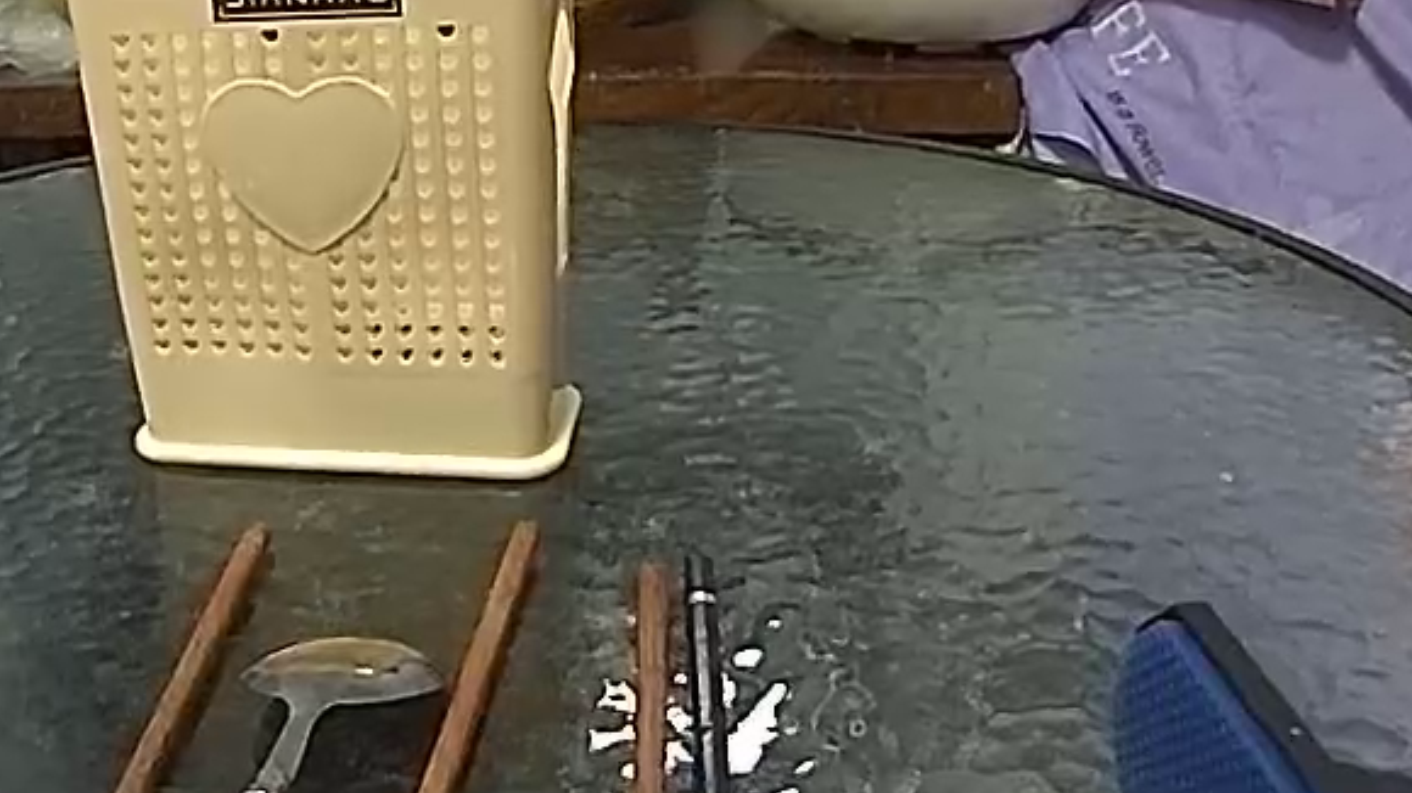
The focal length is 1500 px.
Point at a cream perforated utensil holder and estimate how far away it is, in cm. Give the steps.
Pixel: (332, 110)
Edge pixels: (103, 201), (565, 196)
Size in pixels = sqrt((565 - 103)^2 + (201 - 196)^2) = 462 px
Physical size: about 13.5 cm
Depth = focal length * physical size / size in pixels = 1500 * 13.5 / 462 = 43.8 cm
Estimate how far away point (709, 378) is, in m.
0.499
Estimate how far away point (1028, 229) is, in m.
0.632
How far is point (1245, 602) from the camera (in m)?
0.339
